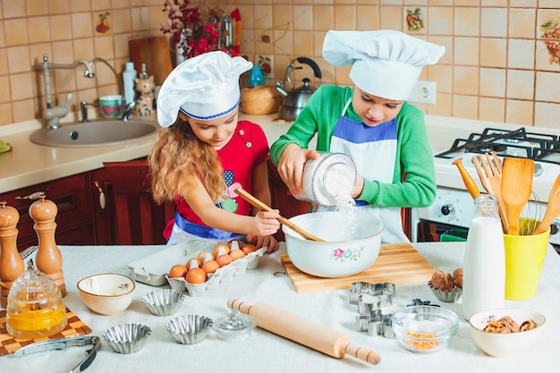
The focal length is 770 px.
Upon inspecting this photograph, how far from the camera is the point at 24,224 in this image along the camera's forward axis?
100 inches

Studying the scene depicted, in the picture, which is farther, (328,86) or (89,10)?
(89,10)

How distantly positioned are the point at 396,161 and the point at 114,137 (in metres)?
1.63

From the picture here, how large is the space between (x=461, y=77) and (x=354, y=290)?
5.15ft

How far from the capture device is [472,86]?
283 centimetres

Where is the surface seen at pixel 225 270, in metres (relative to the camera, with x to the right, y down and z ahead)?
(-0.11, 0.17, 1.57)

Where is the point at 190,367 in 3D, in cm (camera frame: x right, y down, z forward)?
(-15, 30, 126)

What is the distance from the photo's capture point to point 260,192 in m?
2.08

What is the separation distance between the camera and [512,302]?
4.85 ft

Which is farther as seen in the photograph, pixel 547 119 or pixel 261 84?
pixel 261 84

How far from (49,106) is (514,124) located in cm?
181

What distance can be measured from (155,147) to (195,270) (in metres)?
0.49

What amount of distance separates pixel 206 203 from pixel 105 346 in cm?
54

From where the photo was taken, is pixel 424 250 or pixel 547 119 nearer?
pixel 424 250

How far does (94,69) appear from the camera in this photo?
3.29 meters

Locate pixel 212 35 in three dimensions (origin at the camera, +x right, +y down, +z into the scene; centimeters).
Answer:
(-28, -63, 318)

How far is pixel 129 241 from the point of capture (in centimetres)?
220

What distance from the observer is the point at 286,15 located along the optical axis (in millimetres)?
3305

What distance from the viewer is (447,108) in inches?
115

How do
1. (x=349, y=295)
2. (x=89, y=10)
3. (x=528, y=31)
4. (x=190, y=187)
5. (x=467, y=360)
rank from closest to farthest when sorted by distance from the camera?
1. (x=467, y=360)
2. (x=349, y=295)
3. (x=190, y=187)
4. (x=528, y=31)
5. (x=89, y=10)

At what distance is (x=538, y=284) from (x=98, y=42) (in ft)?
7.61

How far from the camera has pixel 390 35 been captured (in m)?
1.78

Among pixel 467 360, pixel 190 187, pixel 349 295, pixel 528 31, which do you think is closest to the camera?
pixel 467 360
